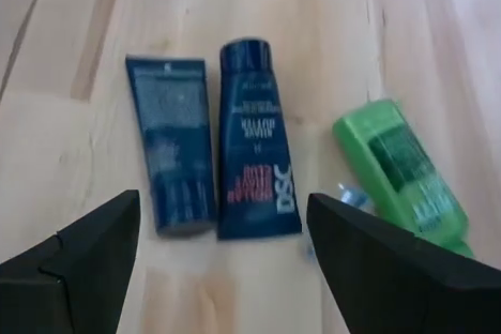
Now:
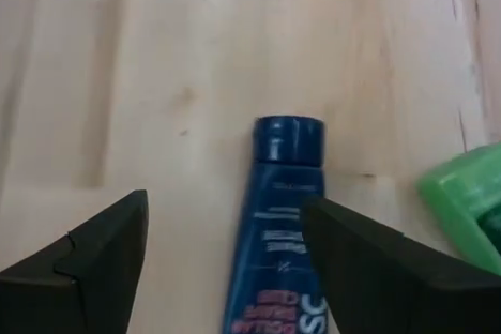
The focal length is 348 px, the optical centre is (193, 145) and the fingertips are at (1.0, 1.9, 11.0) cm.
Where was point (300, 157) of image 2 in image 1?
[257, 66]
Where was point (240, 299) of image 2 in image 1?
[229, 173]
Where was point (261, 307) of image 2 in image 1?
[246, 178]
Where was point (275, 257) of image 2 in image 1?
[251, 139]
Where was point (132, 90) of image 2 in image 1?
[123, 33]
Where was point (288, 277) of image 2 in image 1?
[262, 154]
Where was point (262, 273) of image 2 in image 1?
[243, 151]
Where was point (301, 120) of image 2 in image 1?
[254, 42]
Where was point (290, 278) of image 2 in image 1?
[264, 155]
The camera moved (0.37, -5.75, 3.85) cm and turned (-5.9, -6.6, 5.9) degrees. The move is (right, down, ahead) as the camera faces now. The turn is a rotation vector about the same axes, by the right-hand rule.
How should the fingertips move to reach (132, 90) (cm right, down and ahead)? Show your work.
Same point in image 1: (123, 33)
Lens distortion: small
Corrected for the turn = (123, 33) rotated by (5.9, 6.6, -5.9) degrees = (149, 1)
Shift in y = 1 − 90 = -89 px
Pixels from centre = 1 − 145 = -144 px
Depth = (focal length × move down − pixels from centre × move ahead) / shift = (348 × (-5.75) − (-144) × 3.85) / (-89) = (-2001 − (-554.4)) / (-89) = -1446.6 / (-89) = 16.3 cm
Right of the camera = (x − centre x) × depth / focal length = (132 − 193) × 16.3 / 348 = -2.9 cm
Down from the camera = (y − centre y) × depth / focal length = (90 − 145) × 16.3 / 348 = -2.6 cm
Offset = (right, down, depth) − fingertips = (-2.9, -2.6, 16.3) − (1.0, 1.9, 11.0) = (-3.9, -4.5, 5.3) cm
Is that point where the fingertips would close? no
